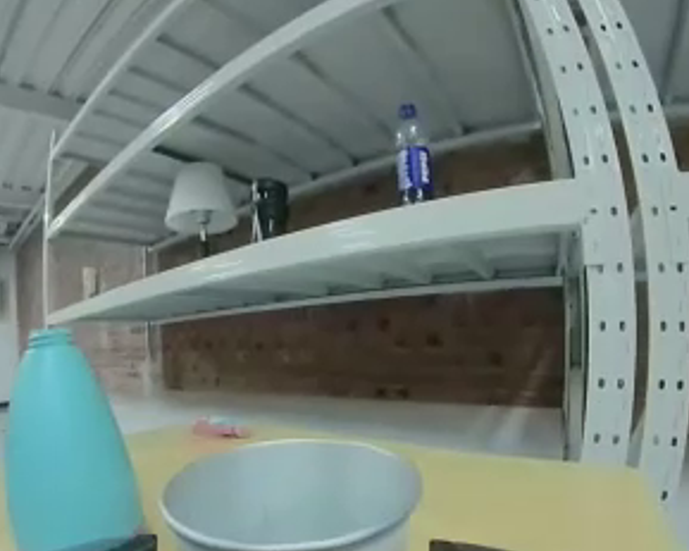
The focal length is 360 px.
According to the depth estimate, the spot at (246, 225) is 158.6 cm from the camera.
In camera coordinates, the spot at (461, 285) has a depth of 103.1 cm.
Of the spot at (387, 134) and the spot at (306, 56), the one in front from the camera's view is the spot at (306, 56).
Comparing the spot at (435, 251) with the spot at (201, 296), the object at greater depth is the spot at (201, 296).
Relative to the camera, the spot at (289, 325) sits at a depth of 139.6 cm.
